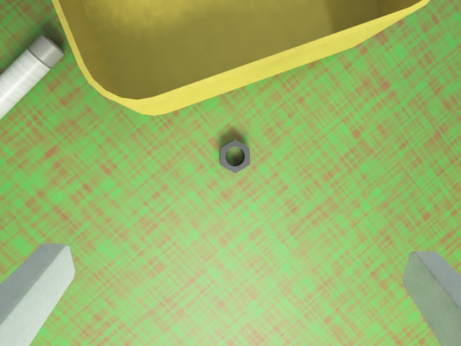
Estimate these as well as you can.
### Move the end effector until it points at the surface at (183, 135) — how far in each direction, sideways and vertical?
1.2 inches left, then 0.1 inches up

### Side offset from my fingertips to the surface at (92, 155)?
3.1 inches left

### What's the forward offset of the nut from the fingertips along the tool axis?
3.8 inches

